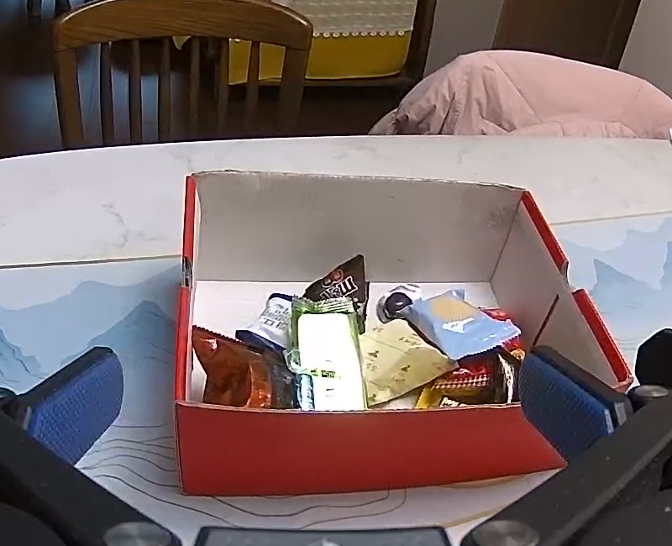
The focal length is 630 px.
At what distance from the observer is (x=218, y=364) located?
40.4cm

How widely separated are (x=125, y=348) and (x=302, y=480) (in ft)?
0.589

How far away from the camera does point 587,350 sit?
41.6 cm

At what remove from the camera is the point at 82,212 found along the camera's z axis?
0.572 m

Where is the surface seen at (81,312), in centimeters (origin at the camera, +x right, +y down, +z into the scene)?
(-20.7, 3.5, 48.5)

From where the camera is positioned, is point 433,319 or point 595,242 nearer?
point 433,319

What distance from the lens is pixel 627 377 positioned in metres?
0.371

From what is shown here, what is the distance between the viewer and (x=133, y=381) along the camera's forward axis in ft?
1.461

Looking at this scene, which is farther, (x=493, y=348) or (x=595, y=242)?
(x=595, y=242)

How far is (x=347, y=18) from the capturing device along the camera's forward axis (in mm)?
2044

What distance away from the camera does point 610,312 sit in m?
0.579

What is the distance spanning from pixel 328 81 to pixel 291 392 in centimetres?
195.4

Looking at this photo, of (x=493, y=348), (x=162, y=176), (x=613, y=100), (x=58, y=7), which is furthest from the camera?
(x=58, y=7)

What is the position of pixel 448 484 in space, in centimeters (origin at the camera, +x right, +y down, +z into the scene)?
(7.9, 15.0, 42.1)

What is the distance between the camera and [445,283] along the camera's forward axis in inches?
22.65

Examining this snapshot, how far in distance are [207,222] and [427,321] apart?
189 mm

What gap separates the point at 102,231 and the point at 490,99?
674mm

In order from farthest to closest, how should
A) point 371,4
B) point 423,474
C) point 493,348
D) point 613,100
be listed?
point 371,4 → point 613,100 → point 493,348 → point 423,474

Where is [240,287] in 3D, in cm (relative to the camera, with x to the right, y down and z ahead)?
(-8.1, 1.3, 53.4)

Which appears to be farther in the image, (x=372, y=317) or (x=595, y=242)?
(x=595, y=242)

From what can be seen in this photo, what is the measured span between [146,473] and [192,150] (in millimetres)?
394

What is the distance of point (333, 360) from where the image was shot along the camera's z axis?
17.00 inches

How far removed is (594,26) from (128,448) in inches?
110.21
